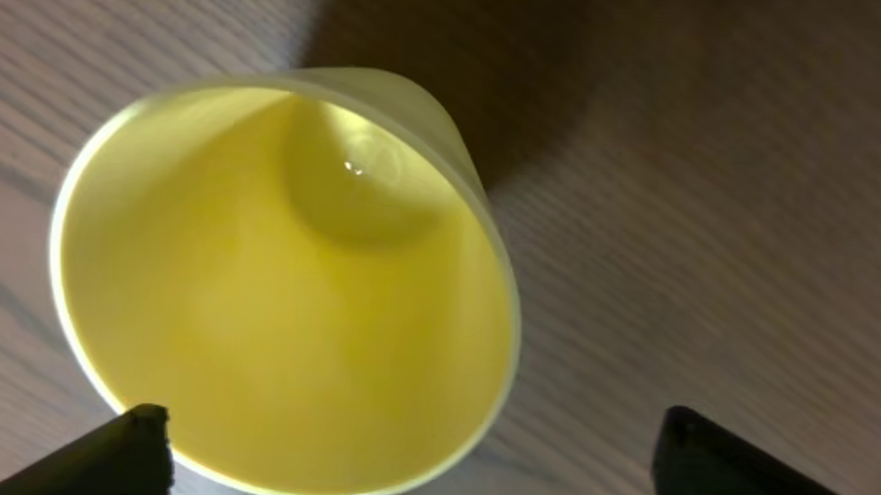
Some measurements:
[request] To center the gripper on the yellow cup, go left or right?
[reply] Left
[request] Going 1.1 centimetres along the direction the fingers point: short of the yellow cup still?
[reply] Yep
